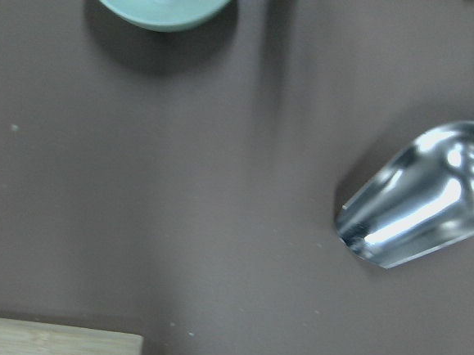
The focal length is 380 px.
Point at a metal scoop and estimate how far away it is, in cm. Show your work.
Pixel: (413, 210)
Edge pixels: (396, 155), (434, 249)
Size in pixels = sqrt((434 - 396)^2 + (249 - 155)^2) = 101 px
True size: about 8.8 cm
Distance from the camera = focal length * true size / size in pixels = 380 * 8.8 / 101 = 33.1 cm
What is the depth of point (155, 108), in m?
0.337
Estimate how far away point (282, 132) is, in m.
0.342
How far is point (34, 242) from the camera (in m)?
0.341
